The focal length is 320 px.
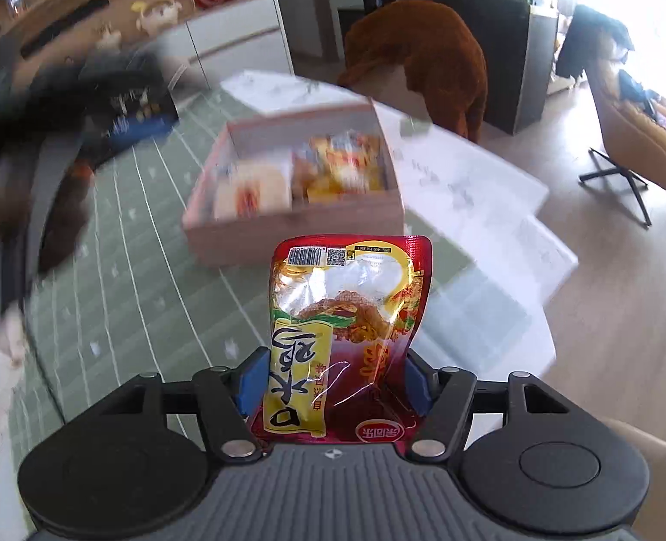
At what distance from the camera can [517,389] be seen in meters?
0.07

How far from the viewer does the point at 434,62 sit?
2.458 ft

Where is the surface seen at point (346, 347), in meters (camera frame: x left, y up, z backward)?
(-0.005, -0.031, -0.126)

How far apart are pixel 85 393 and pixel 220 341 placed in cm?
17.8

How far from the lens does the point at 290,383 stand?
0.399ft

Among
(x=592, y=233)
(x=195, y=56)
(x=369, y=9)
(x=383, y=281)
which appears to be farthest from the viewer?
(x=369, y=9)

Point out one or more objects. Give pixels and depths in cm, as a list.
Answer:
- green tablecloth [127, 289]: 32.7 cm

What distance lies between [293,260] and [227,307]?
0.548 feet

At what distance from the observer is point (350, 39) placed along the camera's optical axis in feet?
3.11

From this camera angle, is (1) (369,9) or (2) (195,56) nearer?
(2) (195,56)

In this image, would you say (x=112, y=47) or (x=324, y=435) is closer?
(x=324, y=435)

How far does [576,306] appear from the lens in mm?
1021

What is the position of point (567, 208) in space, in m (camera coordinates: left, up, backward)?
(-1.214, 0.330, -1.322)

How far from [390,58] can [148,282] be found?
973 millimetres

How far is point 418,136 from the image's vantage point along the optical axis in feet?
1.30

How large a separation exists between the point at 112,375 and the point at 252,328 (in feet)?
0.54

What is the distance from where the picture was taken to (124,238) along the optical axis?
38.2 cm

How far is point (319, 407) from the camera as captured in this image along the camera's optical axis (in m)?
0.12
